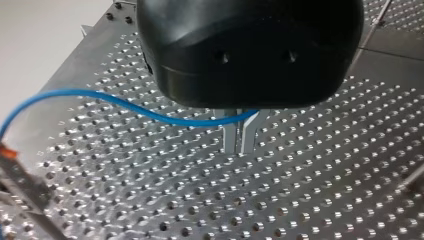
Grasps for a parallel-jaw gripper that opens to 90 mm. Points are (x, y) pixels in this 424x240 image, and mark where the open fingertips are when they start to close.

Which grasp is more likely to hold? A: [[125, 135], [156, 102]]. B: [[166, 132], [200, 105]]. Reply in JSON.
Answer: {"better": "A", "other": "slips"}

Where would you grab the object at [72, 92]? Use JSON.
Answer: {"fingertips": [[129, 123], [145, 105]]}

